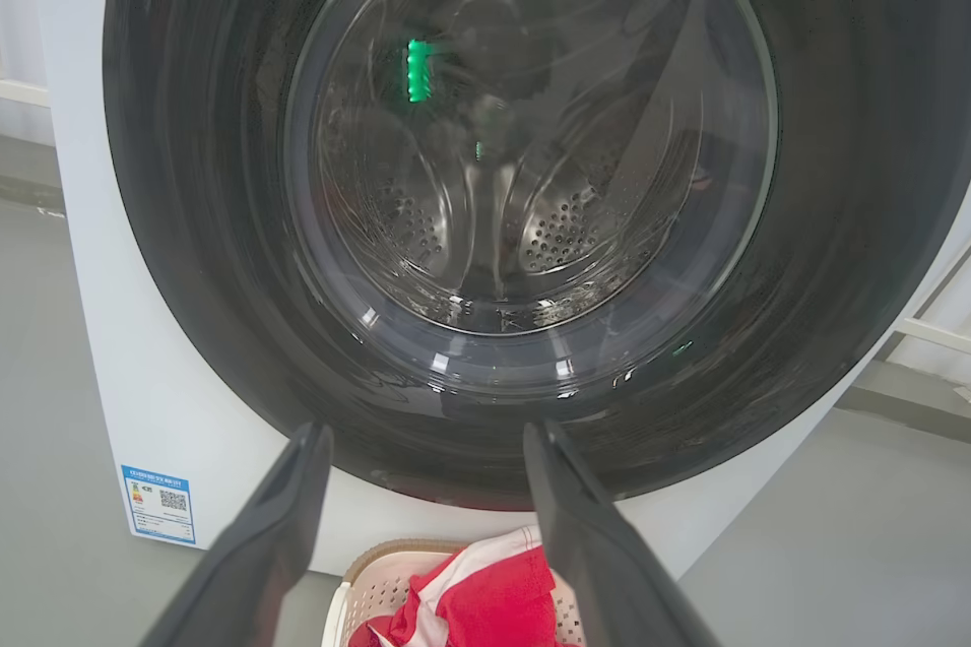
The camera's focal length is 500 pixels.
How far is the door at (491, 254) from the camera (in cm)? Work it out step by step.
Real span ≈ 49.4 cm
Opposite edges: (142, 254), (933, 254)
Span in pixels = 933 − 142 = 791 px
Distance from the camera = focal length × real span ÷ span in pixels = 500 × 49.4 ÷ 791 = 31.2 cm
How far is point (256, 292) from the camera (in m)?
0.351
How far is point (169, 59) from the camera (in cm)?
27.0
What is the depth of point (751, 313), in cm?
32.2
